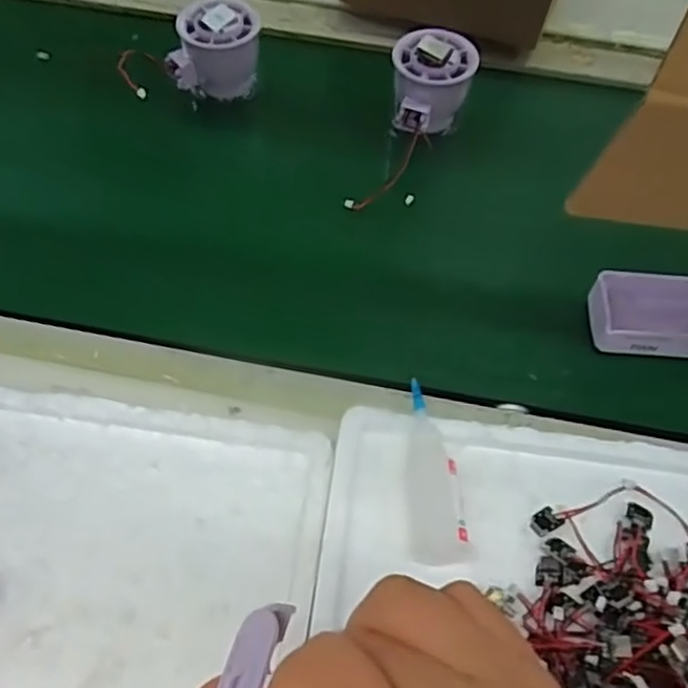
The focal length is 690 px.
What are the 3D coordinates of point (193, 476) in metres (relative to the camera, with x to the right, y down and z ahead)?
(-0.074, 0.065, 0.337)

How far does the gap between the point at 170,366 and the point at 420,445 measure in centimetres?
14.7

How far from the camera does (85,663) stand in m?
0.293

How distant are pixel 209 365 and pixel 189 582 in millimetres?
123

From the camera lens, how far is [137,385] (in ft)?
1.200

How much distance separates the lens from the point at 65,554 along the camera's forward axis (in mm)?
316

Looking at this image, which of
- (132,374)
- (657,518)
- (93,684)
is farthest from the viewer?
(132,374)

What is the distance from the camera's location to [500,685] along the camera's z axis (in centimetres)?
16.7

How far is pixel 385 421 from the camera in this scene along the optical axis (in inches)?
13.60

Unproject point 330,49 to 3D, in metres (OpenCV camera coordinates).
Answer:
(-0.011, -0.238, 0.556)

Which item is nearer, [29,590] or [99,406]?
[29,590]

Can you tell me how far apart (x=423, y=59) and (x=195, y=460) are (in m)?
0.308

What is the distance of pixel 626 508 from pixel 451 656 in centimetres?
19.0

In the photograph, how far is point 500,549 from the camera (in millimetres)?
323

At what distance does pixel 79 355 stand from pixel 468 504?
228 millimetres

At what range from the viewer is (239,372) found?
15.38 inches

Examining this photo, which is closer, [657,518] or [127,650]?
[127,650]

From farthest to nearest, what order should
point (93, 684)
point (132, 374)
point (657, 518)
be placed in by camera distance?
point (132, 374)
point (657, 518)
point (93, 684)

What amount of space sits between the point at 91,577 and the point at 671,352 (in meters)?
0.331

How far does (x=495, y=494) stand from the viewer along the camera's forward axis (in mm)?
339

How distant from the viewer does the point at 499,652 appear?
7.07 inches

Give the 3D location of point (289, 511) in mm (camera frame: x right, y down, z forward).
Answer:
(-26, 81, 333)
